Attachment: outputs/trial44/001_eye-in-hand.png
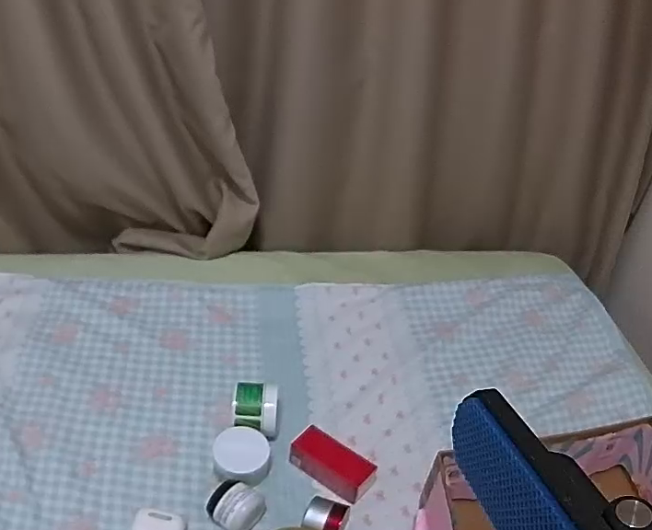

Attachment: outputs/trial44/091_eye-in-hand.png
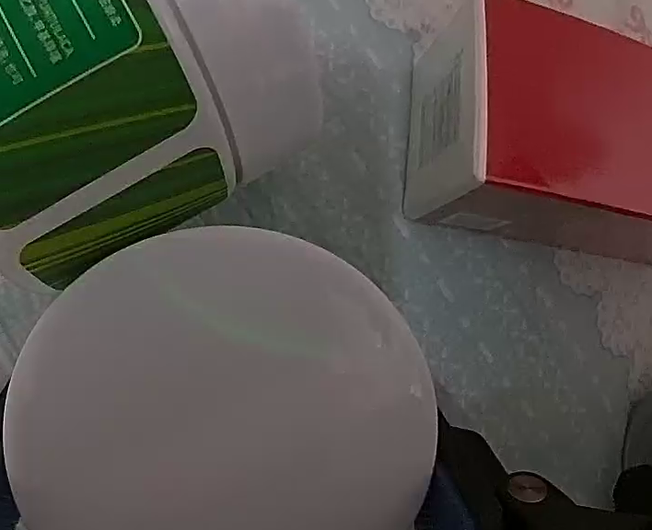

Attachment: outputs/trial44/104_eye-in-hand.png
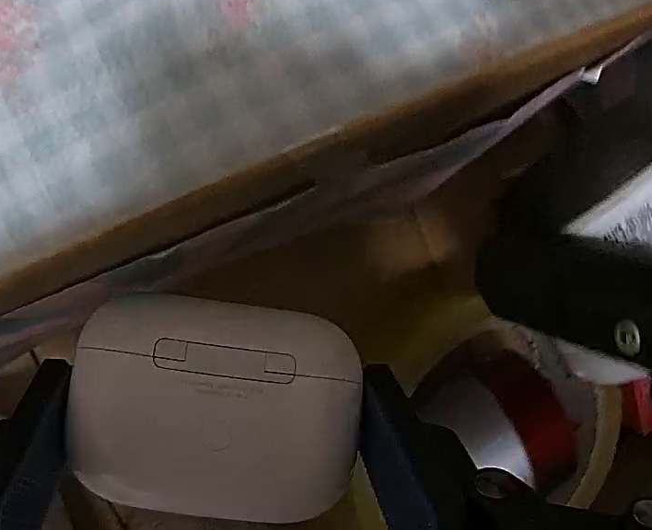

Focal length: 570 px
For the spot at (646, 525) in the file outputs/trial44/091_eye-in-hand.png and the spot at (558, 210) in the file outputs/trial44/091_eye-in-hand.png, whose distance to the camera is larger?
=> The more distant is the spot at (558, 210) in the file outputs/trial44/091_eye-in-hand.png.
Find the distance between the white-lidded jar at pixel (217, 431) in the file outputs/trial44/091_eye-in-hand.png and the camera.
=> The depth is 84 millimeters.
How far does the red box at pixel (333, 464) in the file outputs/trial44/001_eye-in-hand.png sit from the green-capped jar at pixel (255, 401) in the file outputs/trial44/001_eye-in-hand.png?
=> Around 134 millimeters, point to point.
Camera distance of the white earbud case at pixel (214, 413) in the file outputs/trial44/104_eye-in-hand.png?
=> Approximately 109 millimeters.
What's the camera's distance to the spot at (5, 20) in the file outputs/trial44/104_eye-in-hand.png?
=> Depth: 175 millimeters.
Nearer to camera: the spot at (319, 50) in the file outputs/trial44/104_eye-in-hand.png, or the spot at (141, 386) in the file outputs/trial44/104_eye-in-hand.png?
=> That would be the spot at (141, 386) in the file outputs/trial44/104_eye-in-hand.png.
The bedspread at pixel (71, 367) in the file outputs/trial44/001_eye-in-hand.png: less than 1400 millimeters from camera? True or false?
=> true
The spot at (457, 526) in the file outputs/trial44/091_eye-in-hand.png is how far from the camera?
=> Close to 82 millimeters.
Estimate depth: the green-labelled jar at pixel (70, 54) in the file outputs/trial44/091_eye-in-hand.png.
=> 70 millimeters.
